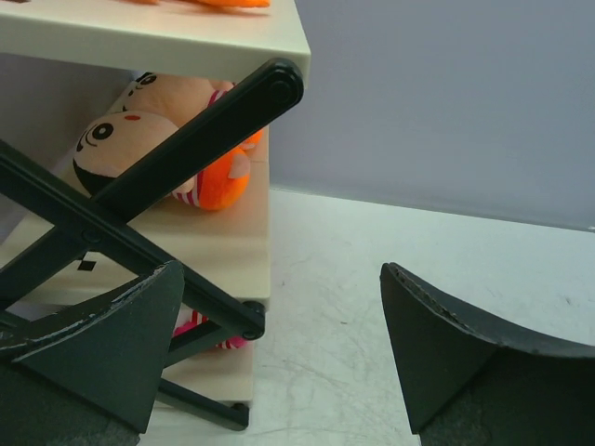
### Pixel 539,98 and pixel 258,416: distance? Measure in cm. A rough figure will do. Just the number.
80

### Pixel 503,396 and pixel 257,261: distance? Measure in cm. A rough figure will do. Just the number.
30

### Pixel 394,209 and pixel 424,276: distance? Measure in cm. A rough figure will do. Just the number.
21

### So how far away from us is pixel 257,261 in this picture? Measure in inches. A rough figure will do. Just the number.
14

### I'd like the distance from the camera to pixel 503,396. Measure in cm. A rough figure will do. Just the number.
6

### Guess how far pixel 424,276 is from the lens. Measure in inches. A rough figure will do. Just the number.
28

